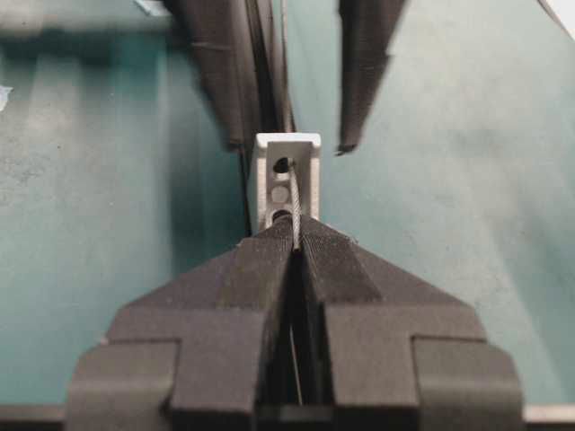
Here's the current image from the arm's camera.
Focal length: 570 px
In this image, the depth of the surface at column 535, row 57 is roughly 33.0 centimeters.
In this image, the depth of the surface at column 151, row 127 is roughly 24.8 centimeters.
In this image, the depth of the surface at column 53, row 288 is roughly 10.9 centimeters.
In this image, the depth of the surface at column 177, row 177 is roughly 23.2 centimeters.
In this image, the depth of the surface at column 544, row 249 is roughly 23.9 centimeters.
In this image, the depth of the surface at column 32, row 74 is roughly 25.7 centimeters.
